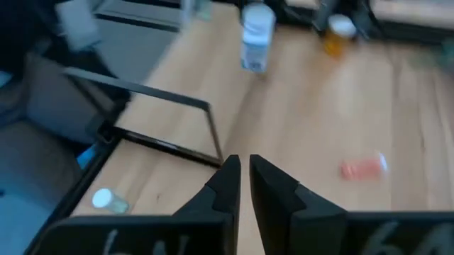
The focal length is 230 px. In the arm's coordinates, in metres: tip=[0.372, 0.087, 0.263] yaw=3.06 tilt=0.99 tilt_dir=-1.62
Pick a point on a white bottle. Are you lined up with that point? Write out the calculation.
White bottle: pixel (259, 17)
Spot straight below the gripper: (245, 248)
Offset right in the image ≈ 0.027 m
Offset up in the image ≈ 0.226 m
Image right, in the arm's axes = (cos(yaw), sin(yaw)) = (cos(3.06), sin(3.06)) = (-0.997, 0.082)
Image up, in the arm's axes = (-sin(yaw), cos(yaw)) = (-0.082, -0.997)
Move = offset right × image right + offset up × image up = 0.027 × (-0.997, 0.082) + 0.226 × (-0.082, -0.997) = (-0.045, -0.223) m
New position = tip + move = (0.372, 0.087) + (-0.045, -0.223) = (0.327, -0.136) m
Distance to move = √((-0.045)² + (-0.223)²) = 0.227 m
Lined up (within 0.02 m)? 0.227 ≥ 0.02, so no
